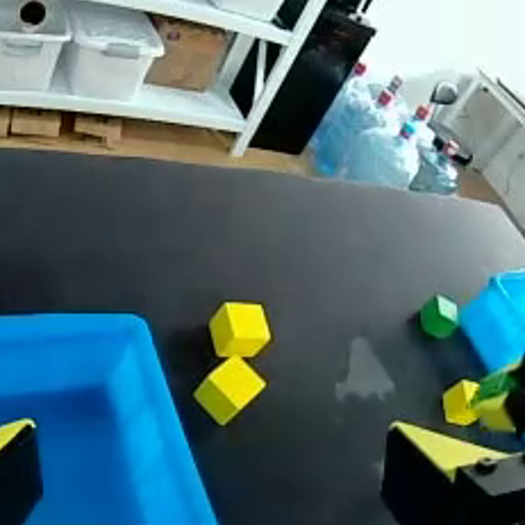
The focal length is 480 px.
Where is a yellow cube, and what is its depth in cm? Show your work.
Location: (230, 382)
Endpoints: (206, 411), (251, 366)
Apparent size = sqrt((251 - 206)**2 + (411 - 366)**2) = 64 px
Actual size ~ 4.2 cm
Depth = focal length * actual size / apparent size = 480 * 4.2 / 64 = 31.5 cm
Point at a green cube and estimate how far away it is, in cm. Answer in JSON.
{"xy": [439, 314], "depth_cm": 44.6}
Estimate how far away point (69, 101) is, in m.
1.470
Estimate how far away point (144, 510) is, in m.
0.241
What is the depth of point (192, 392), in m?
0.316
